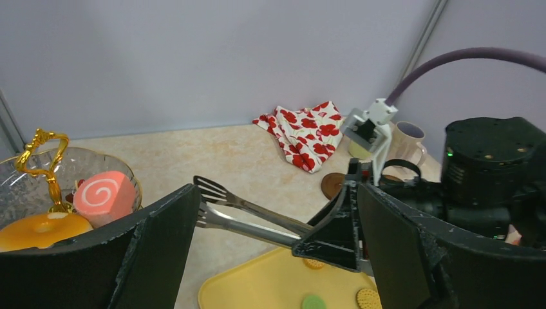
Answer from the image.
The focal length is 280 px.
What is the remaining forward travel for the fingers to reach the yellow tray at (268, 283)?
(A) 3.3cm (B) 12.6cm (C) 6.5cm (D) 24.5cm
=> C
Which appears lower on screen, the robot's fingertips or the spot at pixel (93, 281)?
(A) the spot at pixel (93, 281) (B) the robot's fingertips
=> A
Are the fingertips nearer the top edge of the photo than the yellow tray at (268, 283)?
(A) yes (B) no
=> A
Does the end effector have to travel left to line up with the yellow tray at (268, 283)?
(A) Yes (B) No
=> A
